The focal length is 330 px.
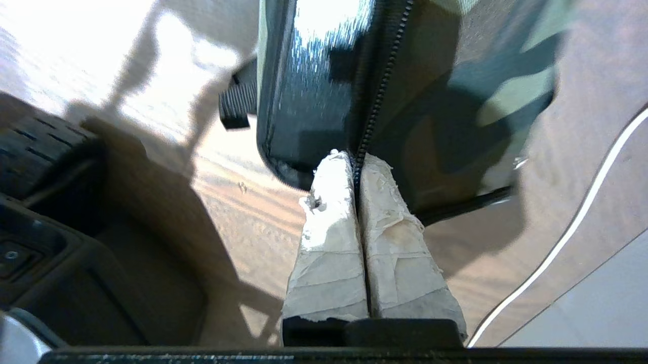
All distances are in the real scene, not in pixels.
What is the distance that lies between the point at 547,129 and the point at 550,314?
32.1 cm

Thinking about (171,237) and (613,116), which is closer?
(613,116)

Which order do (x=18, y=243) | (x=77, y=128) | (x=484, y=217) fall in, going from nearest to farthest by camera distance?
(x=18, y=243)
(x=77, y=128)
(x=484, y=217)

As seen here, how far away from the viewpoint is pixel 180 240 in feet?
1.64

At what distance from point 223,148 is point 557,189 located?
45.5 cm

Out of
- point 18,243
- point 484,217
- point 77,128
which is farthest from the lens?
point 484,217

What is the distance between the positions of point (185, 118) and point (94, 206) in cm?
16.4

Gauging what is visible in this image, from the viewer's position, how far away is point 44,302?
22.6 cm

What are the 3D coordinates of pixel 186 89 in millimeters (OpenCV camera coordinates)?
(-170, -115, 397)

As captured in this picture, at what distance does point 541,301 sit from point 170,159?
0.62 m

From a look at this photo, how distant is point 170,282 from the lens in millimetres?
441

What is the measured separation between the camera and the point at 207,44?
1.224 feet

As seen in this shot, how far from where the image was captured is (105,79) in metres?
0.39

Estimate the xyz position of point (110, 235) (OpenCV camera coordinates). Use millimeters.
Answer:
(-276, 67, 416)

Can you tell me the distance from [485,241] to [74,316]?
0.49 meters

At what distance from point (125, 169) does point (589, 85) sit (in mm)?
599

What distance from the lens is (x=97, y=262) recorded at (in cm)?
27.4

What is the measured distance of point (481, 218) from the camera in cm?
46.6

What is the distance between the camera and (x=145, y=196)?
1.530 ft

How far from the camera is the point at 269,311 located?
567 millimetres

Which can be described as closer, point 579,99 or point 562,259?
point 579,99

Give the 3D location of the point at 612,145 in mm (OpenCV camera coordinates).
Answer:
(366, -48, 413)
